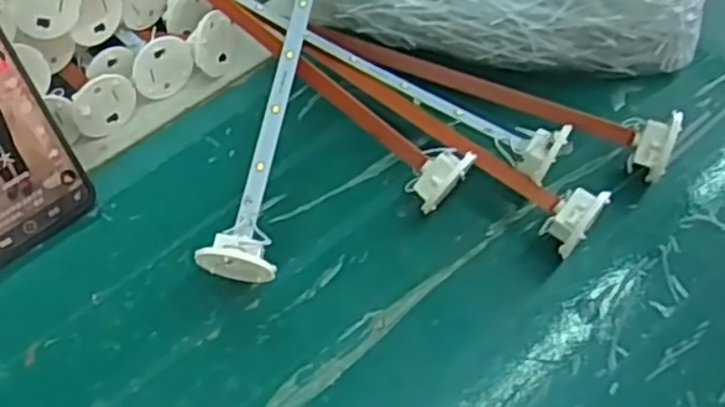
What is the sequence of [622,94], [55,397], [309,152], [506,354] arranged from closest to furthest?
[55,397], [506,354], [309,152], [622,94]

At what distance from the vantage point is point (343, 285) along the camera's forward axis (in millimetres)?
387

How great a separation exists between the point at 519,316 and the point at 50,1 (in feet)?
0.979

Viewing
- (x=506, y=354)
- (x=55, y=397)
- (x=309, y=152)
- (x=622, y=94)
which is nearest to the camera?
(x=55, y=397)

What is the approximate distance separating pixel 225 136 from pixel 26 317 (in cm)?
14.6

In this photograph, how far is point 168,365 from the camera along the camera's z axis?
0.351 meters

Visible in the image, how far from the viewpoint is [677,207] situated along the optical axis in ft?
1.423

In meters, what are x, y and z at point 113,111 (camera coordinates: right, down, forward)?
(-0.142, -0.052, 0.411)

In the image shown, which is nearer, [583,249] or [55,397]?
[55,397]

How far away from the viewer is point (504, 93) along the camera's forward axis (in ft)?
1.486

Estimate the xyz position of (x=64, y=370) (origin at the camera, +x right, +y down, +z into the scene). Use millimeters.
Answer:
(-140, 79, 342)

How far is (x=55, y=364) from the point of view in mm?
344

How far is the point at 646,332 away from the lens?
396 millimetres

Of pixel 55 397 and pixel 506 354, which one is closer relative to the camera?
pixel 55 397

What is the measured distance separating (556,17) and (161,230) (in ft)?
0.807

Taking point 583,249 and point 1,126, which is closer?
point 1,126

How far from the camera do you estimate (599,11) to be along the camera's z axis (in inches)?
17.28

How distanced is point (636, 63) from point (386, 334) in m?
0.239

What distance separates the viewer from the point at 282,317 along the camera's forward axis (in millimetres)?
372

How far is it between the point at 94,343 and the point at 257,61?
0.201 meters

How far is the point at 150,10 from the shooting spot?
1.514ft

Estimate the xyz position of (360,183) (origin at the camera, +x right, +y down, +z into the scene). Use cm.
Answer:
(-0.2, -1.1, 41.6)

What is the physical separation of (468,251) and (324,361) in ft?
0.319
